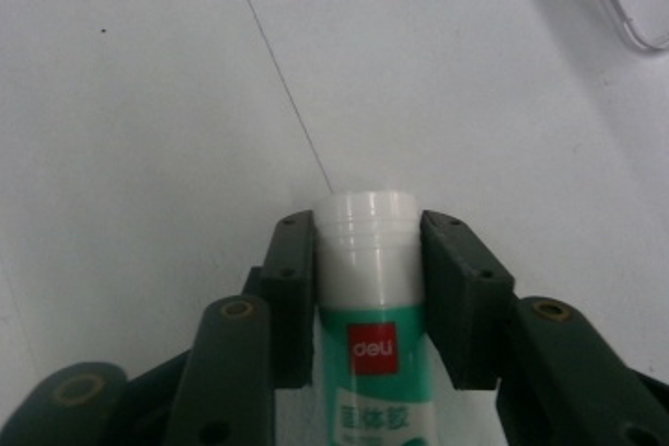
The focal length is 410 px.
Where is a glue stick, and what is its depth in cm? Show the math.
Location: (368, 266)
Opposite edges: (322, 325), (423, 316)
Apparent size = √((423 - 322)² + (325 - 316)²) = 101 px
True size ≈ 2.1 cm
Depth = focal length × true size / apparent size = 410 × 2.1 / 101 = 8.5 cm
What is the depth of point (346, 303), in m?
0.083
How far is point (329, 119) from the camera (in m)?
0.116
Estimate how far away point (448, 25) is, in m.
0.120
